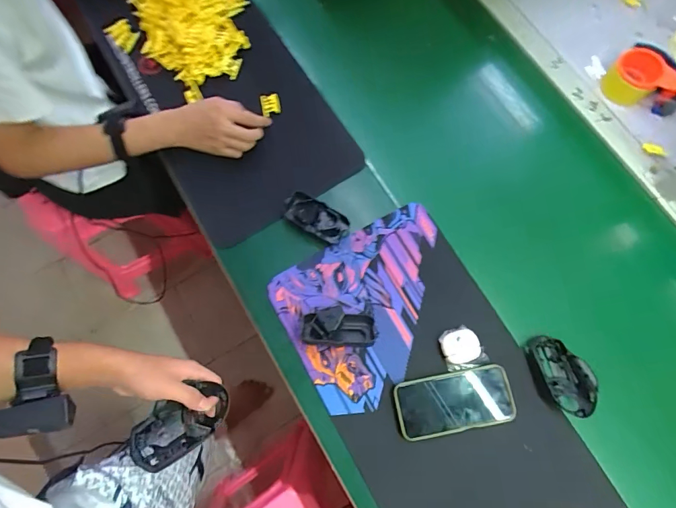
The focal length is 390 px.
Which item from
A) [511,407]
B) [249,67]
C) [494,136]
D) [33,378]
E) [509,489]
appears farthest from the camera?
[494,136]

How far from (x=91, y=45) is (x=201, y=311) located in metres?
0.85

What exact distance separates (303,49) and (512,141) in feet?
2.24

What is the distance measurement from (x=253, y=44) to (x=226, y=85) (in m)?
0.09

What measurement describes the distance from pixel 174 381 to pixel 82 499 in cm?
22.9

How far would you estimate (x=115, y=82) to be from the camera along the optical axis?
78.2 centimetres

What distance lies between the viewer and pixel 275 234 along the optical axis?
644mm

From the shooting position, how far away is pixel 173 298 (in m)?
1.37

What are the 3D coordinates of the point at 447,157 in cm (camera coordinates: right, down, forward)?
(39.2, -34.5, 139.4)

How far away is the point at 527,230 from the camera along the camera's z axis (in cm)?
130.2

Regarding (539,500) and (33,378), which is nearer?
(33,378)

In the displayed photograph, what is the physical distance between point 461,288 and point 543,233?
0.78 m

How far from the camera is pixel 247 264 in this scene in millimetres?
637

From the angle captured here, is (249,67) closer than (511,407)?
No

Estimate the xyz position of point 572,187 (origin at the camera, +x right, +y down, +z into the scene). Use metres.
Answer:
(0.690, -0.195, 1.147)

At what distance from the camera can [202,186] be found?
28.90 inches

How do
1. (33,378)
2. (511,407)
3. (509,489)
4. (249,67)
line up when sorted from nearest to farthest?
(33,378), (511,407), (509,489), (249,67)

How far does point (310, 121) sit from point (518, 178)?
0.82m

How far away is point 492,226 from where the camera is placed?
137.0 centimetres

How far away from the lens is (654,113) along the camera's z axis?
739mm

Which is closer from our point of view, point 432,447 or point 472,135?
point 432,447

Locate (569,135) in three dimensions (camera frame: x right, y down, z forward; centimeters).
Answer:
(62.7, -32.0, 105.7)

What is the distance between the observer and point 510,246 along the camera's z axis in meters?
1.35
